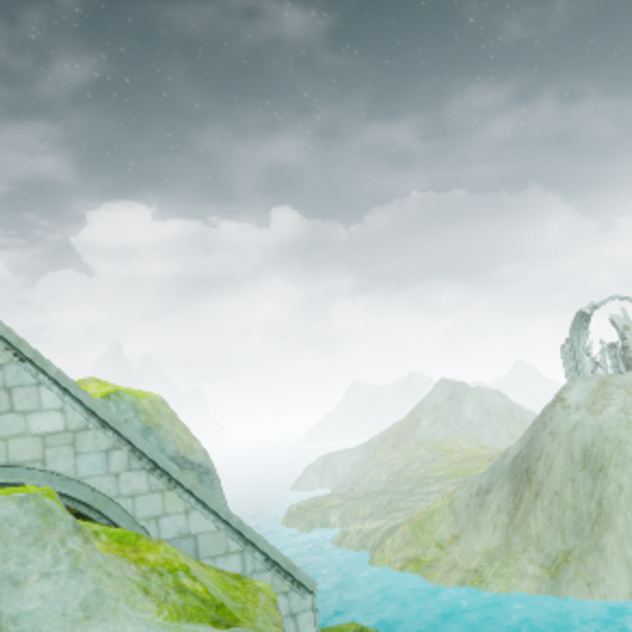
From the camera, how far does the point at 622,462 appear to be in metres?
30.5

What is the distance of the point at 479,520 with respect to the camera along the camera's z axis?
121 feet

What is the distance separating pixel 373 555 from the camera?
4103 cm

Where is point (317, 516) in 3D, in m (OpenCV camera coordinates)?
(-0.18, 16.63, 57.70)

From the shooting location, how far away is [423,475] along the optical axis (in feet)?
204

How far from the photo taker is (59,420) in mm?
10528

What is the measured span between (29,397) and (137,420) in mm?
4441

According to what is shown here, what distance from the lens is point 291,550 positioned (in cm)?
5609

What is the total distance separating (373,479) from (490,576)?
146ft

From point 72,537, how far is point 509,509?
30241mm

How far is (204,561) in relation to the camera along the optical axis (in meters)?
11.1

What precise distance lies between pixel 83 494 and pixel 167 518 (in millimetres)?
1398

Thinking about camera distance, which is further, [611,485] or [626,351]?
[626,351]

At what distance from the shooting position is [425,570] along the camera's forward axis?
36.3 meters

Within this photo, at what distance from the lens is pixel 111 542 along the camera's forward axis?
9919 mm

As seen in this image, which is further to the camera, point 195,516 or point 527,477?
point 527,477

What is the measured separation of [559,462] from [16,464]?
1099 inches

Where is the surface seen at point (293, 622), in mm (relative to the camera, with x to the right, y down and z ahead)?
(-431, 5093, 11551)

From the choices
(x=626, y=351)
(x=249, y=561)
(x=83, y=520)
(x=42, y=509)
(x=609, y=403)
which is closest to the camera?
(x=42, y=509)

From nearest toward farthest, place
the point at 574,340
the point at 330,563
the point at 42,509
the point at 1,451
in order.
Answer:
the point at 42,509 < the point at 1,451 < the point at 330,563 < the point at 574,340

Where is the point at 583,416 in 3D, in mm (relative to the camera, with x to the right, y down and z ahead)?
(12130, 4677, 33261)

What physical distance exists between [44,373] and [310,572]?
133ft

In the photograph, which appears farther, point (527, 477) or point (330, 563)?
point (330, 563)
